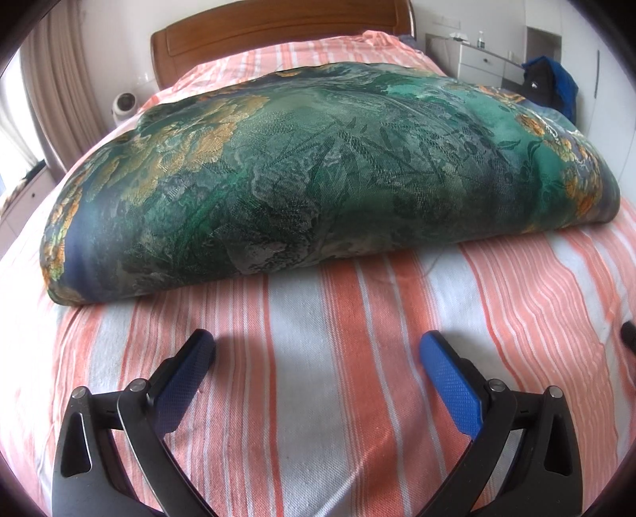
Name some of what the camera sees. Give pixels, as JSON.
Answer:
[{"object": "padded green garment", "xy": [318, 167]}, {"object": "curtain", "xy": [59, 90]}, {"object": "small white fan", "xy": [125, 103]}, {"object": "striped bed", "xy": [330, 398]}]

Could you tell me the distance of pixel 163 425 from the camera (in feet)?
0.179

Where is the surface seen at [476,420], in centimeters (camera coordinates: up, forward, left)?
(-4.9, 5.2, -5.1)

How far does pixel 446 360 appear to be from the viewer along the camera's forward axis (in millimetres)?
84

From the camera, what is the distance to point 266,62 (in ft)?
3.003

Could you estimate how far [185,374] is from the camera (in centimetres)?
8.0

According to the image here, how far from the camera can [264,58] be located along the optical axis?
0.942m

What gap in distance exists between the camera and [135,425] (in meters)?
0.043

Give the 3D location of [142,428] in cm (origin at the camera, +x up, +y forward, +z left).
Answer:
(-4.6, 4.3, 4.8)

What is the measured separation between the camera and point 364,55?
937mm

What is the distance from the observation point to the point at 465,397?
0.210 ft
